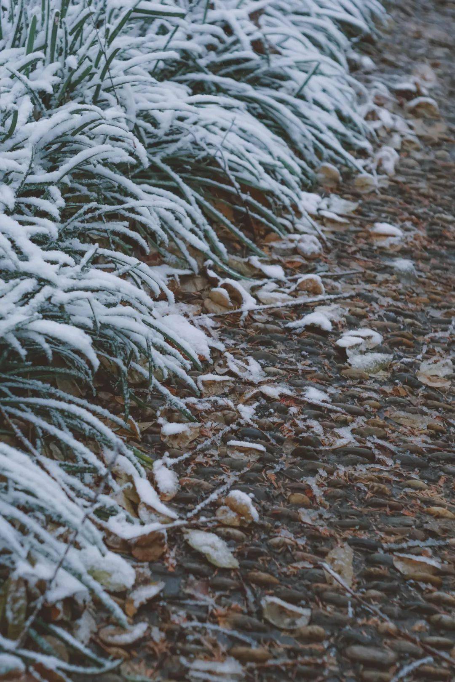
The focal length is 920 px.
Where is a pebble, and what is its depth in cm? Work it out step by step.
Position in the image: (371, 655)
Endpoints: (346, 651), (396, 659)
Size in pixels = sqrt((396 - 346)^2 + (659 - 651)^2) = 51 px
Physical size ≈ 5.2 cm
Depth = focal length * physical size / size in pixels = 920 * 5.2 / 51 = 93.8 cm
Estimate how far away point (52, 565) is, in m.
0.93
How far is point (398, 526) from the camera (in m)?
1.09
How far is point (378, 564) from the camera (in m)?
1.04
